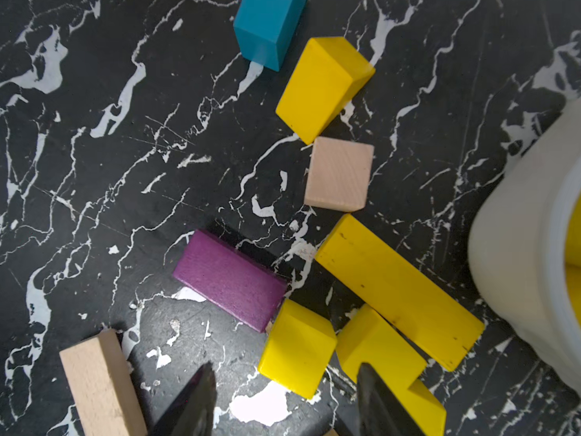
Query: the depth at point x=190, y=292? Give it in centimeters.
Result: 15.6 centimeters
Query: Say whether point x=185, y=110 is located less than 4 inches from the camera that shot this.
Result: no
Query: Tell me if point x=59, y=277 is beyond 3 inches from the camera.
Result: yes
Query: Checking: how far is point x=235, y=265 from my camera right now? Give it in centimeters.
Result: 14.0 centimeters
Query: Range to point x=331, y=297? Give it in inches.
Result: 6.1 inches
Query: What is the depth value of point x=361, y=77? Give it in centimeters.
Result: 13.7 centimeters
